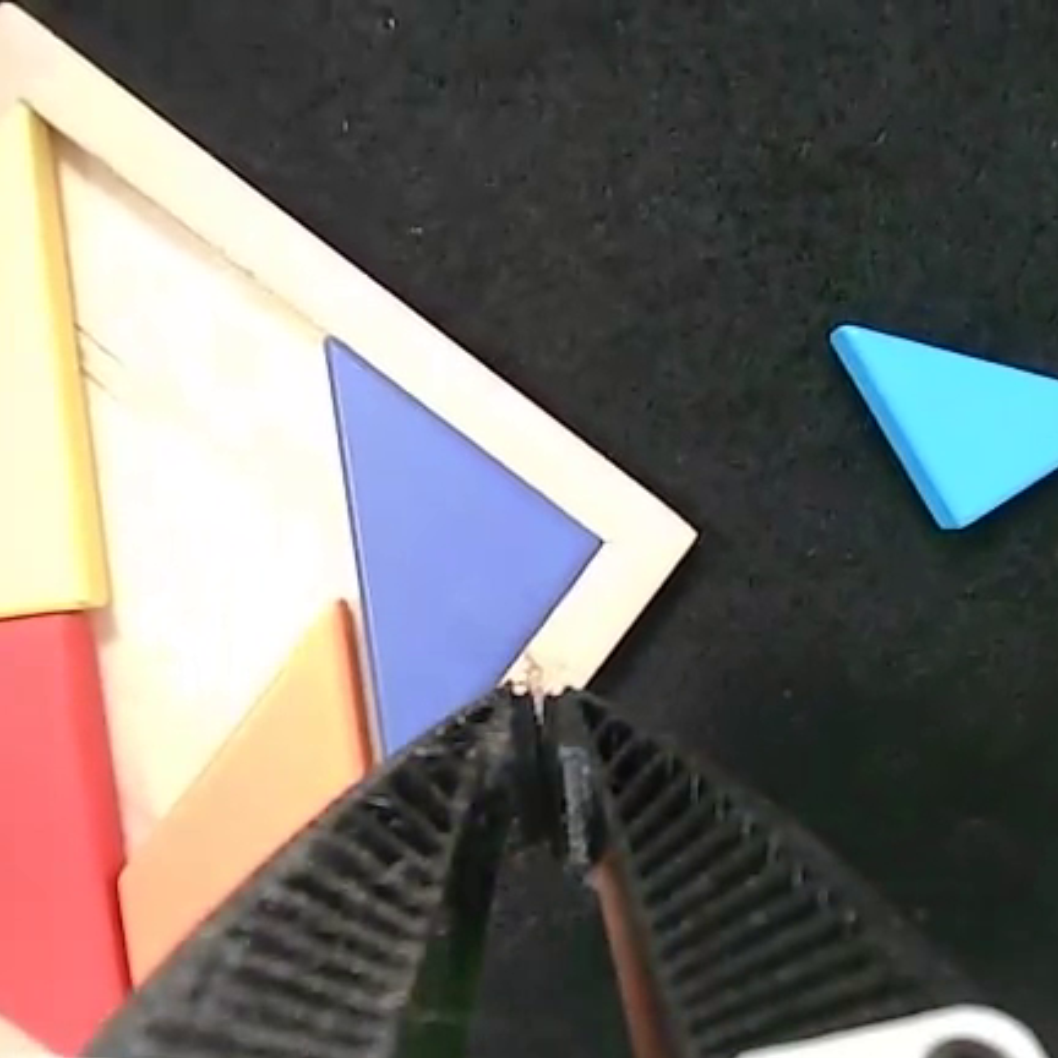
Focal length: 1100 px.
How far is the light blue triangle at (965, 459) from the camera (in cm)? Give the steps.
Real span ≈ 2.5 cm
Edge pixels: (947, 528), (991, 362)
Span in the image = √((991 - 947)² + (528 - 362)²) = 172 px
Depth = focal length · real span / span in the image = 1100 · 2.5 / 172 = 16.0 cm
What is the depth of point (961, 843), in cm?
16.6
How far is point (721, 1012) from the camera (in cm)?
8.5
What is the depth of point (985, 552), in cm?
16.6
